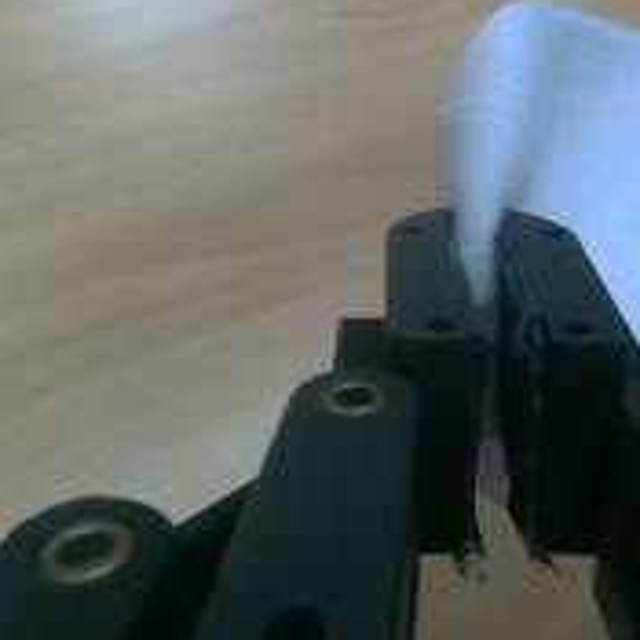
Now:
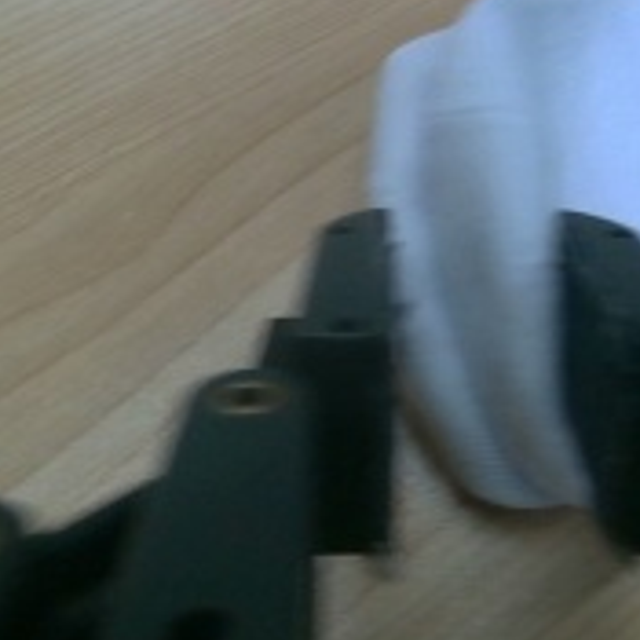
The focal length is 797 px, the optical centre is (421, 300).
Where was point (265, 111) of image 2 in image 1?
hidden
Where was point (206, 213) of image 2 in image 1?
[544, 638]
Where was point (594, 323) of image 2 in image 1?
on the gripper
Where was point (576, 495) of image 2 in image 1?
on the gripper
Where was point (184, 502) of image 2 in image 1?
on the gripper
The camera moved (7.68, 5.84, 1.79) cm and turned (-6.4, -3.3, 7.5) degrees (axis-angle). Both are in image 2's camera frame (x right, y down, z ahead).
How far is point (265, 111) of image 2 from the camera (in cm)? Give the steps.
Same point in image 1: hidden, so can't triangulate
Estimated depth ≈ 14.7 cm
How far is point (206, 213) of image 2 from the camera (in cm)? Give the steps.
Same point in image 1: (544, 638)
Lens distortion: small
With the camera's turn undone = (544, 638) rotated by (6.4, 3.3, -7.5) degrees = (622, 520)
Disparity in x = 622 - 206 = 416 px
Pixels from centre = 622 - 421 = 201 px
Depth = (focal length · move right - pixels from centre · move ahead) / disparity = (797 · 7.68 - 201 · 1.79) / 416 = (6120.96 - 359.79) / 416 = 5761.17 / 416 = 13.8 cm
